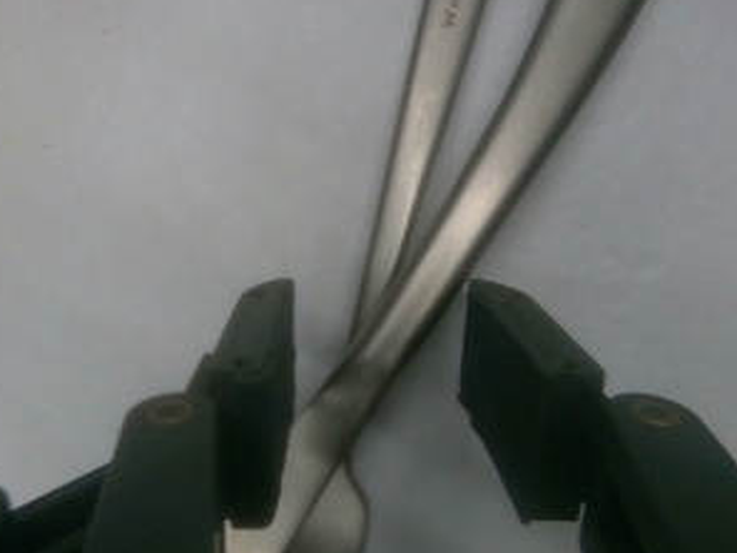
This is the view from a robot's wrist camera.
Query: How far into the scene is pixel (658, 230), counting from the camera in centimetres?
Result: around 11.3 centimeters
Query: How far into the scene is pixel (576, 394), counting from the camera in centimetres?
Result: around 6.9 centimeters
Query: How far into the scene is pixel (334, 511), counting from the camera in centimetres?
Result: around 11.6 centimeters
